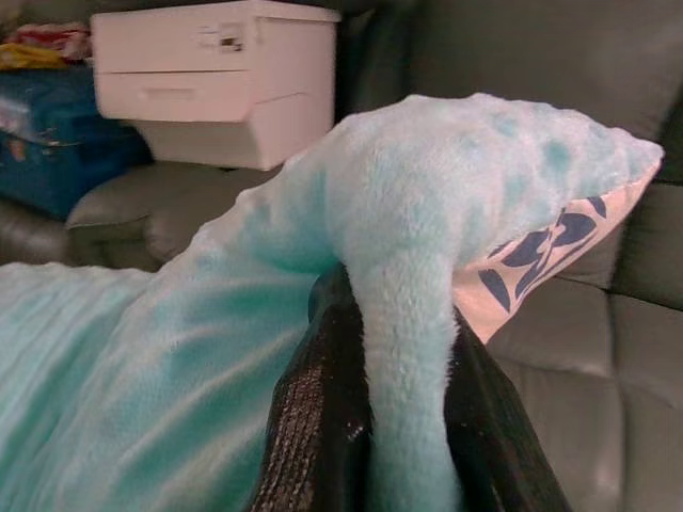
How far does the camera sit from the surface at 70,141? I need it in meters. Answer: 0.865 m
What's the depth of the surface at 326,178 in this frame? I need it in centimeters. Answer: 9.9 cm
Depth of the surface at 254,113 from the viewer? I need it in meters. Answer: 0.762 m
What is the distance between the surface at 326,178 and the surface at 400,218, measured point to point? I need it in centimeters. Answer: 3.5 cm
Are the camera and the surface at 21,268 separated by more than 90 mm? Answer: Yes
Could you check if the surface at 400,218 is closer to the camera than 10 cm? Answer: Yes
